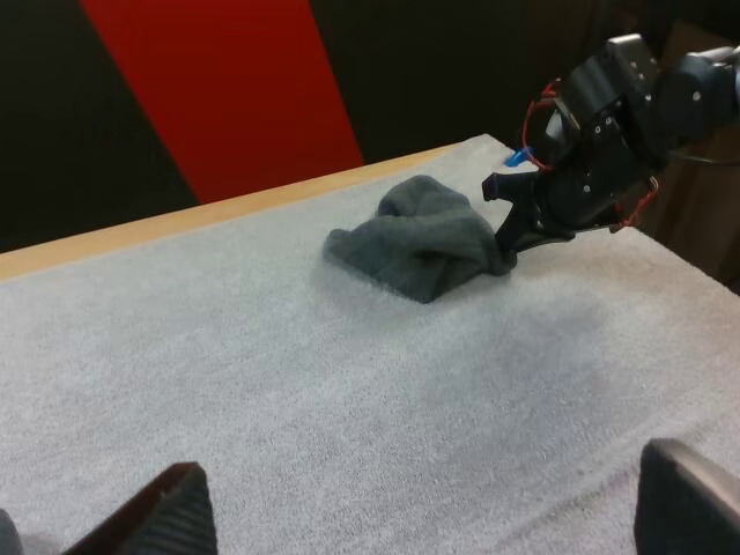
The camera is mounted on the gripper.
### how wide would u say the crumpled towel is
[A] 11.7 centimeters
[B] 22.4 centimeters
[A] 11.7 centimeters

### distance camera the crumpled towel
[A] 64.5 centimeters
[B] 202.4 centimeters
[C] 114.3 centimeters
[A] 64.5 centimeters

